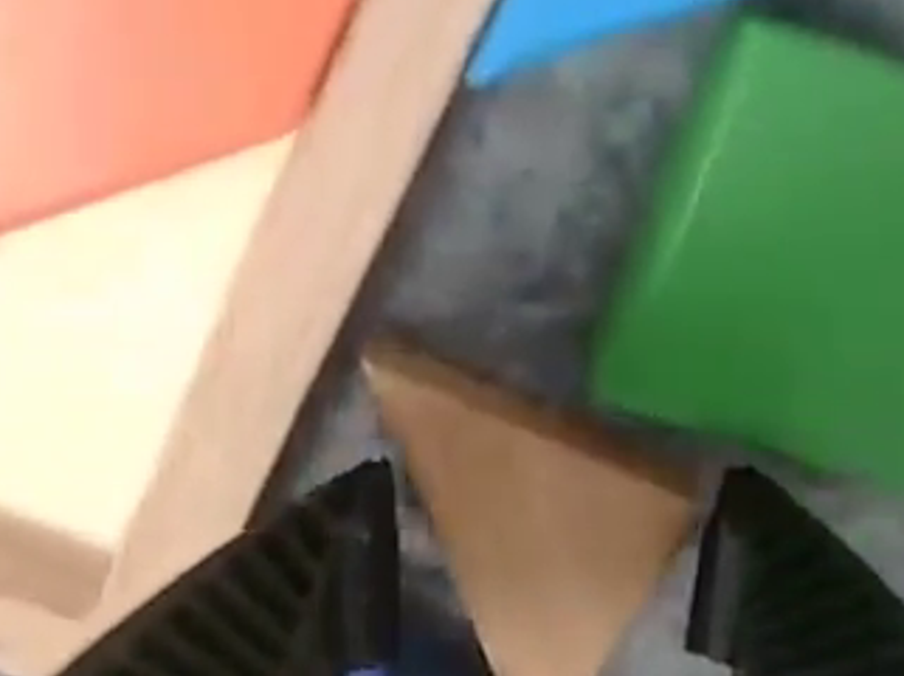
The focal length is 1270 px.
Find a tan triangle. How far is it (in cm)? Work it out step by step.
Position in the image: (564, 528)
Edge pixels: (449, 558), (659, 467)
Span in pixels = √((659 − 449)² + (558 − 467)²) = 229 px
Actual span ≈ 2.1 cm
Distance from the camera = focal length × actual span / span in pixels = 1270 × 2.1 / 229 = 11.6 cm
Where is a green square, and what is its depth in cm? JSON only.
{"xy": [871, 232], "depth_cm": 10.5}
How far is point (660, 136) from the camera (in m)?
0.110
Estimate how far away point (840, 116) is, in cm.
10.2
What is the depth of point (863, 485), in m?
0.124
